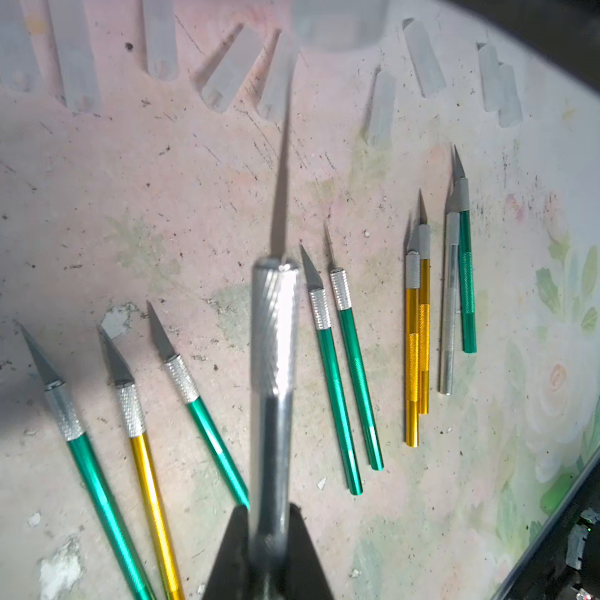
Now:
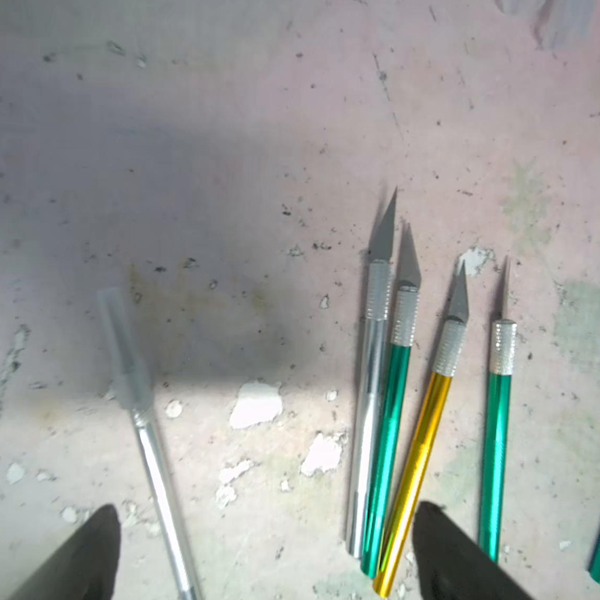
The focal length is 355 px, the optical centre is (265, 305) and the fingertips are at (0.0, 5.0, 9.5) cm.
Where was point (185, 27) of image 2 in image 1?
out of view
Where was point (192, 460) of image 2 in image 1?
out of view
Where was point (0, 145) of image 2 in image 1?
out of view
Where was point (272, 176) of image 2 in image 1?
out of view
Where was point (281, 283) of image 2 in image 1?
out of view
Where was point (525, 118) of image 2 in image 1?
[98, 178]
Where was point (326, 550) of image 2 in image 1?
out of view
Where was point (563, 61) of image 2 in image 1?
[108, 117]
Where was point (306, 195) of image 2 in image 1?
out of view
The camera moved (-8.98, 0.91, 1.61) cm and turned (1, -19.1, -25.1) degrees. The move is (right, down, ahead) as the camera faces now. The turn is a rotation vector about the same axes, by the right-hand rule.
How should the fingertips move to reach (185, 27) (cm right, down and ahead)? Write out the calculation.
Same point in image 1: out of view, so can't triangulate
Depth ≈ 11.6 cm
Right of the camera ≈ -2.6 cm
Down from the camera ≈ -8.5 cm
From the fingertips = (right, down, depth) - fingertips = (-2.6, -8.5, 11.6) - (0.0, 5.0, 9.5) = (-2.6, -13.5, 2.1) cm
Between the fingers? no
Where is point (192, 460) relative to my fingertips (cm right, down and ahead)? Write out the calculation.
Same point in image 1: out of view, so can't triangulate
Depth ≈ 13.8 cm
Right of the camera ≈ -2.8 cm
Down from the camera ≈ 5.6 cm
From the fingertips = (right, down, depth) - fingertips = (-2.8, 5.6, 13.8) - (0.0, 5.0, 9.5) = (-2.8, 0.6, 4.3) cm
Between the fingers? no
